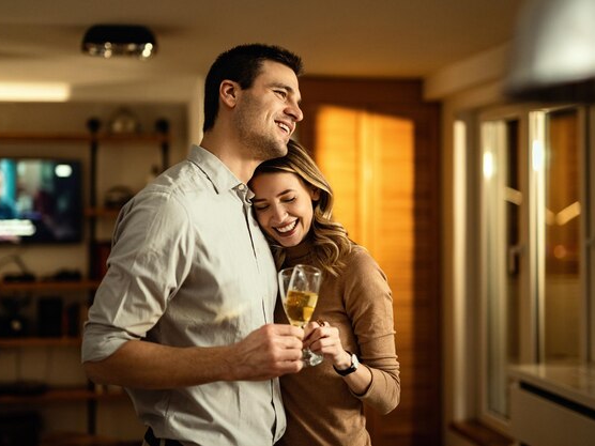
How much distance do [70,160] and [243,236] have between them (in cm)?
462

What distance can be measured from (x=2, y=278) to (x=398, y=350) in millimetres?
2940

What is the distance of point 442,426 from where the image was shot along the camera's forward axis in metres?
5.81

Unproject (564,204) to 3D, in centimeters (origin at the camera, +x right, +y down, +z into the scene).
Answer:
(172, -12, 522)

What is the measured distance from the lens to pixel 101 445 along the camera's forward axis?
5.62 m

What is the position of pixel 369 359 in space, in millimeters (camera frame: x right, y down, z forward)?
(183, 347, 2056)

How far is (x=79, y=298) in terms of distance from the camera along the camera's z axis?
250 inches

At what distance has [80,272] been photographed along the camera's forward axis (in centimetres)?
627

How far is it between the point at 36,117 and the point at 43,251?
1039mm

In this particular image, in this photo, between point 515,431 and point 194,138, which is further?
point 194,138

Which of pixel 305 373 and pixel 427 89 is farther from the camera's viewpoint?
pixel 427 89

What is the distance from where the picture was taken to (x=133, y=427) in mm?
6342

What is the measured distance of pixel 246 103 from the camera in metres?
1.97

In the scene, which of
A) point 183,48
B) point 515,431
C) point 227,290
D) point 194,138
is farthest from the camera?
point 194,138

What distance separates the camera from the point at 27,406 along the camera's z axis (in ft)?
20.4

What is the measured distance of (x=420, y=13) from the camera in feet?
12.5

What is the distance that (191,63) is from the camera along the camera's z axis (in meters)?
5.24

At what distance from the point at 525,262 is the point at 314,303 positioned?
3.30m

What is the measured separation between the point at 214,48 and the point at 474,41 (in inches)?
58.0

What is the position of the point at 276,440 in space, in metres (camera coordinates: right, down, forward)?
(-0.05, 0.51, 1.92)

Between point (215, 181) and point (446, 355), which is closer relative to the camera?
point (215, 181)

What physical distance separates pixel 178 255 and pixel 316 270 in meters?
0.34

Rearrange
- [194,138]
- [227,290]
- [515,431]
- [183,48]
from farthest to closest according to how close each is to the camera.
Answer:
1. [194,138]
2. [183,48]
3. [515,431]
4. [227,290]
